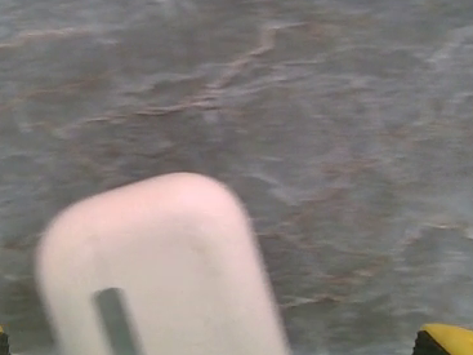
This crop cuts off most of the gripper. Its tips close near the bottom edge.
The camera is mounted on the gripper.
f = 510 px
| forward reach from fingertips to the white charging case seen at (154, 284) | 0.9 cm. |
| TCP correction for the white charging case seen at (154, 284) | 1.1 cm to the left, then 0.7 cm up. |
